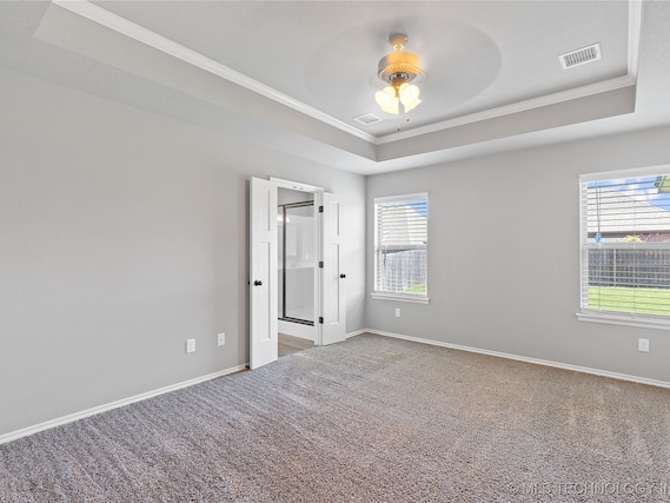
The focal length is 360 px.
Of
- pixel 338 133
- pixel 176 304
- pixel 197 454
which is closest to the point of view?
pixel 197 454

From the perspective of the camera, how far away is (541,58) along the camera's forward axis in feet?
8.98

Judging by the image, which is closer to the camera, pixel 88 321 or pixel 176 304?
pixel 88 321

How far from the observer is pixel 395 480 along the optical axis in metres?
2.03

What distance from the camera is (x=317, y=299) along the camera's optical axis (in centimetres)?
499

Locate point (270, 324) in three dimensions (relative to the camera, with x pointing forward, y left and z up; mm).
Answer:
(4178, 738, -837)

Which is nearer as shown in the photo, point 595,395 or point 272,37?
point 272,37

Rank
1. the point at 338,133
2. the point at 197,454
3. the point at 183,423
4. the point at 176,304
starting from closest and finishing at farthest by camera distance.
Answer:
the point at 197,454, the point at 183,423, the point at 176,304, the point at 338,133

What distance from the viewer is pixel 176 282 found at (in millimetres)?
3410

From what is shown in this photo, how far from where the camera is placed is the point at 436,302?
492 centimetres

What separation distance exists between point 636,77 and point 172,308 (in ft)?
13.9

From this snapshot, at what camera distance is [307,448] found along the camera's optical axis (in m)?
2.37

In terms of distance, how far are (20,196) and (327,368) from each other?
301 cm

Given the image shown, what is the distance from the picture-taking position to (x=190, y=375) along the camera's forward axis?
3.51 metres

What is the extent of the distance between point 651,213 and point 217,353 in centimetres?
452

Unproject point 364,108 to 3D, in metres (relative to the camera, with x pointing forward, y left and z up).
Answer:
(3.76, -0.31, 1.48)

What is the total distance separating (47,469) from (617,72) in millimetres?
4930

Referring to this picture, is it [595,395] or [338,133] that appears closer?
[595,395]

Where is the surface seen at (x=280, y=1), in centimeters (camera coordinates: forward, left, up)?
(220, 32, 150)

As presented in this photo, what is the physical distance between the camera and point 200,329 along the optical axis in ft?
11.8

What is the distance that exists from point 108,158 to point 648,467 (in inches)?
169

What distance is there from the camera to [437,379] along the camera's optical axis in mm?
3596

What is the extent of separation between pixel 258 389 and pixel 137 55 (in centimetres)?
284
